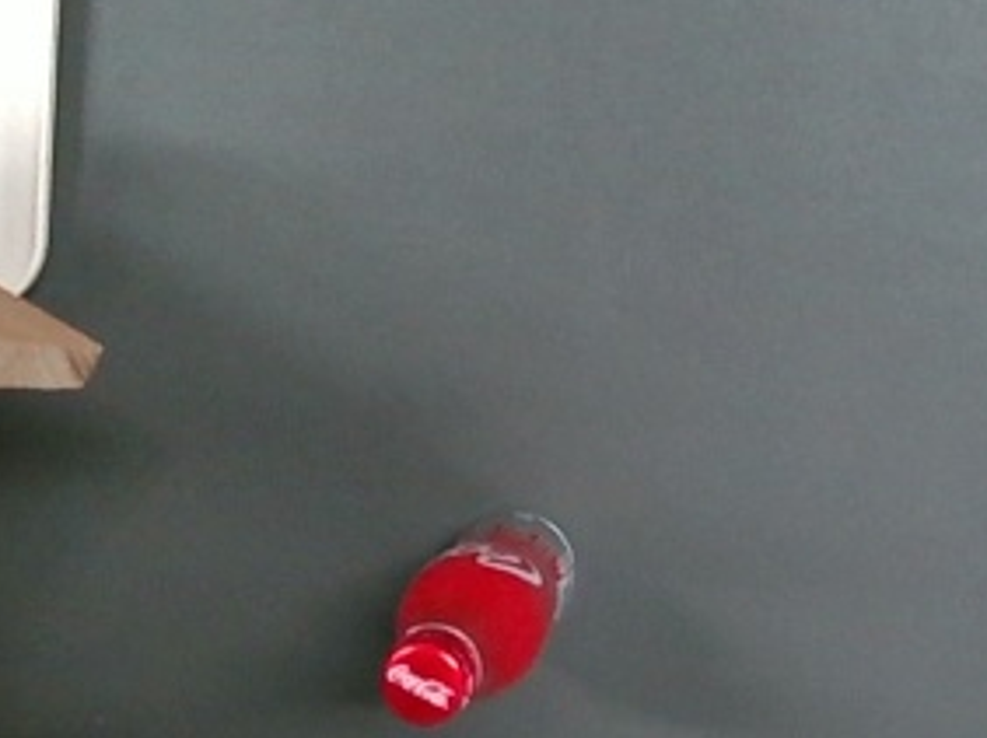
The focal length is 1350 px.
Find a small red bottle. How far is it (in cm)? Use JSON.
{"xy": [477, 613], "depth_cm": 45.3}
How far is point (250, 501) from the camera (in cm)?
59.9
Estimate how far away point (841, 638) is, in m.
0.601
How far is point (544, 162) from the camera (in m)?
0.572
